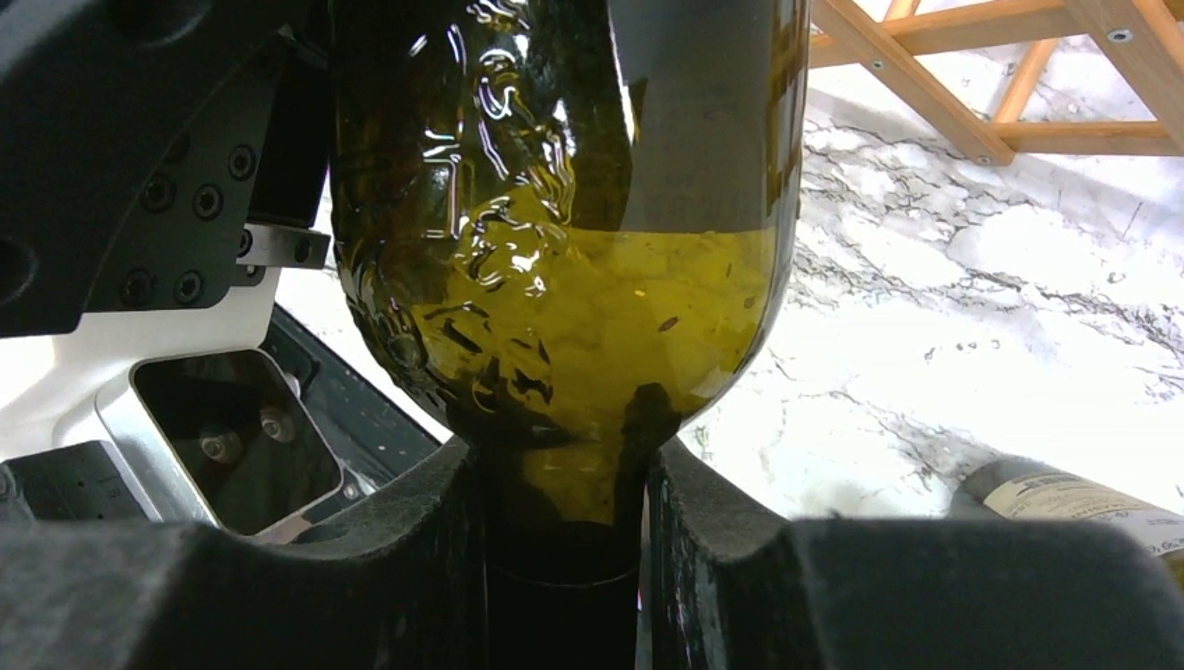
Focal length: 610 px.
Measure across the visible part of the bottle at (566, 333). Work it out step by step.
Physical size ≈ 6.8 cm
Edge pixels: (362, 333), (765, 333)
Apparent size = 765 − 362 = 403 px
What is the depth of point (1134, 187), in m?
0.34
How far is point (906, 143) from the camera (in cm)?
37.6
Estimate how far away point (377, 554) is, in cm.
6.1
